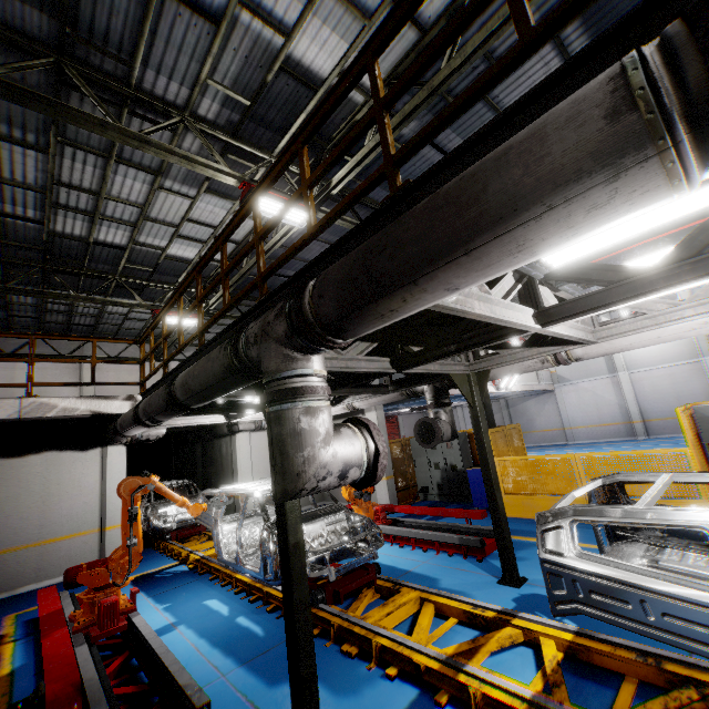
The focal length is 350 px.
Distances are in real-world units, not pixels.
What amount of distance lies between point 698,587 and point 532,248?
7.69 ft

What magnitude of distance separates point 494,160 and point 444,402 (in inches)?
238

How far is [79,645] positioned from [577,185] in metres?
7.26

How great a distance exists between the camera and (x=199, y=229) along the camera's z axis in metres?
10.6

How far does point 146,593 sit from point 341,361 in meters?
7.13

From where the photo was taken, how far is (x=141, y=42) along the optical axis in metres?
5.64

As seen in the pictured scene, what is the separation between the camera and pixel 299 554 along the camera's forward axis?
132 inches

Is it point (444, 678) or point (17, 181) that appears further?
point (17, 181)

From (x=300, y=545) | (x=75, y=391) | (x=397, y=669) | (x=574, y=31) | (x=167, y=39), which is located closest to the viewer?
(x=300, y=545)

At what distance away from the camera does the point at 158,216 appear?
32.1 ft

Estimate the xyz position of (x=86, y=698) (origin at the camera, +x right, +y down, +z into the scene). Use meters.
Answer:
(-2.77, 3.56, 3.67)

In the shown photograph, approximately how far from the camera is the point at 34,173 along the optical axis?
786cm

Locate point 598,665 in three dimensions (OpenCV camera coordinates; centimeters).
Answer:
(249, 317, 362)

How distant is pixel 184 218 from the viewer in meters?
9.92

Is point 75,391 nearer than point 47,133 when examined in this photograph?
No

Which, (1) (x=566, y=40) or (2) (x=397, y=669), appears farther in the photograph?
(1) (x=566, y=40)

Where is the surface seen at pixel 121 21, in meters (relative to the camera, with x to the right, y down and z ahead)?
(-3.55, -5.07, 5.40)

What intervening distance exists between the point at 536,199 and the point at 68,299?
1400 cm

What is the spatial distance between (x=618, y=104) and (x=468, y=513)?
26.8ft

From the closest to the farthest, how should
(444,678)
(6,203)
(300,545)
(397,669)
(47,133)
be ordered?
(300,545)
(444,678)
(397,669)
(47,133)
(6,203)

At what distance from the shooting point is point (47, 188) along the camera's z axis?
833cm

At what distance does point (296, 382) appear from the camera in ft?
8.34

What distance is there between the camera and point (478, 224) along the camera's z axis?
1.43 metres
